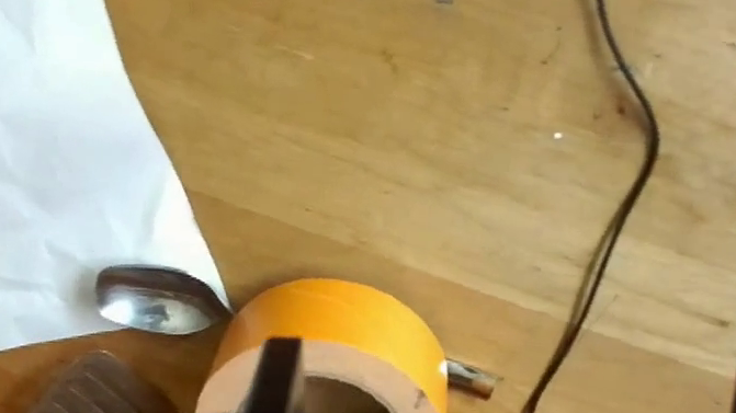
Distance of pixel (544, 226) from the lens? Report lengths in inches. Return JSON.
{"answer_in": 15}
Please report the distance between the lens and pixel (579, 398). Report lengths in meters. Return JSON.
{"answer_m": 0.40}
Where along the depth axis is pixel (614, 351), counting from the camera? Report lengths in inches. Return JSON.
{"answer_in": 15}
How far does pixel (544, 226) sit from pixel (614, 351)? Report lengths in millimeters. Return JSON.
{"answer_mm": 75}
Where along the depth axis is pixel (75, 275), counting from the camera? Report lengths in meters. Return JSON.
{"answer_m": 0.41}
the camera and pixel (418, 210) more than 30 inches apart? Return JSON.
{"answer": false}
